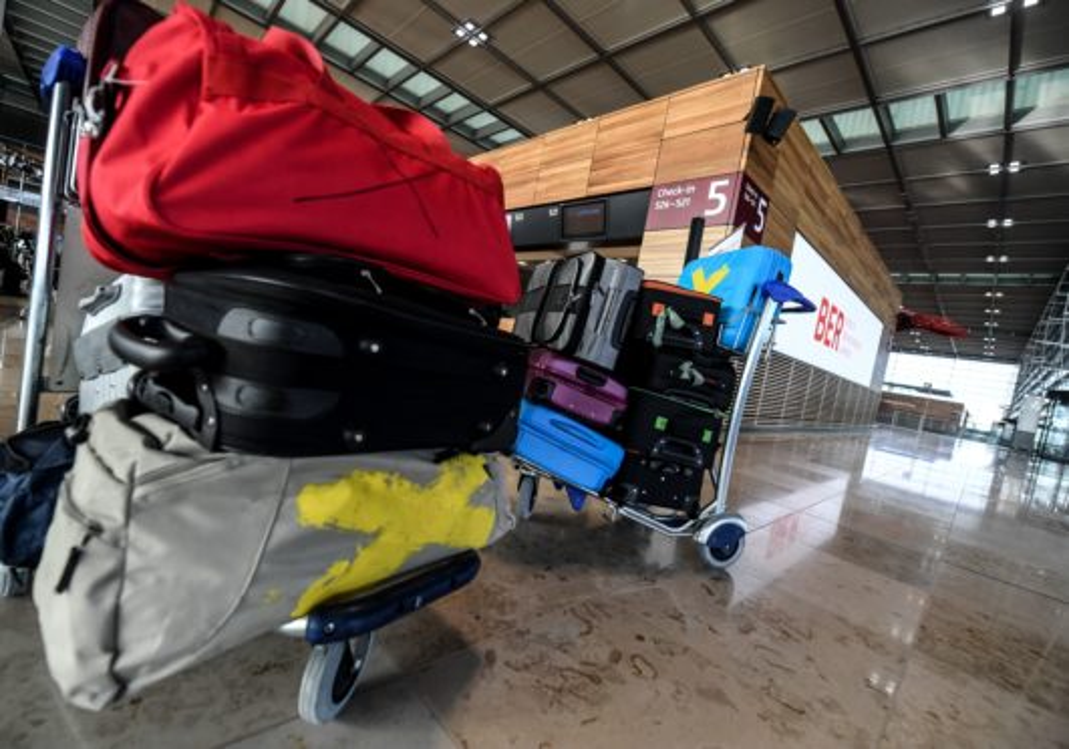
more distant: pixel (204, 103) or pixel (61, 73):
Pixel (61, 73)
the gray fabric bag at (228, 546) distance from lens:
81.8 cm
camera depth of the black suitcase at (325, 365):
84.8 cm
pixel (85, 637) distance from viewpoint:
74.7 cm
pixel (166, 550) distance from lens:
77.9 cm
